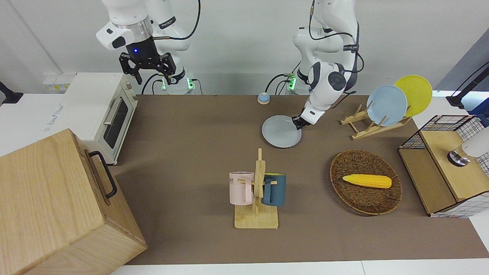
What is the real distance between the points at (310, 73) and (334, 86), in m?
0.143
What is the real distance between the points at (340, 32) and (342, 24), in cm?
3.8
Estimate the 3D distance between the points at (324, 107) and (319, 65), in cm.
16.1
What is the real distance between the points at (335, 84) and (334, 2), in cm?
28.8
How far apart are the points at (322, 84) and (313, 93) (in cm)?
6.2
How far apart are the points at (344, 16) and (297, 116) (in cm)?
40.6
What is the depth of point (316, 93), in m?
0.858
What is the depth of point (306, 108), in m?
0.913
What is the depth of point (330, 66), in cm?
86.7
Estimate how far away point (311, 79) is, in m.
0.885
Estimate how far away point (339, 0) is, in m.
0.803
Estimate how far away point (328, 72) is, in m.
0.827
